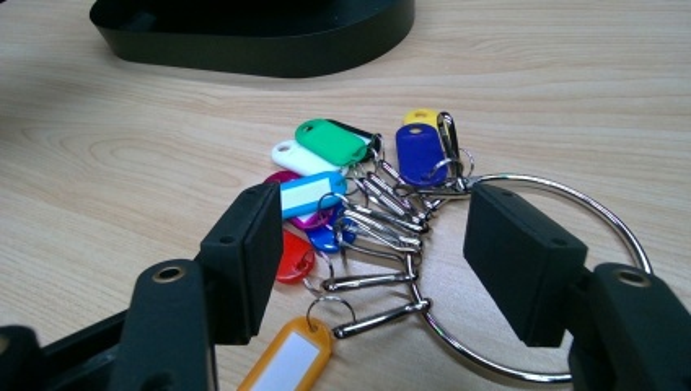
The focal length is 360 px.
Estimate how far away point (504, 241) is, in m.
0.083
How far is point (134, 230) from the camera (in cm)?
18.1
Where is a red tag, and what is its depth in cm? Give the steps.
Pixel: (295, 264)
Edges: (292, 282), (300, 239)
Size in pixels = sqrt((300 - 292)**2 + (282 - 239)**2) = 44 px
True size ~ 1.9 cm
Distance = focal length * true size / size in pixels = 360 * 1.9 / 44 = 15.5 cm
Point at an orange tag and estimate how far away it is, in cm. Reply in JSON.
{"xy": [289, 367], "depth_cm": 12.3}
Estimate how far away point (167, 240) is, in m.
0.173
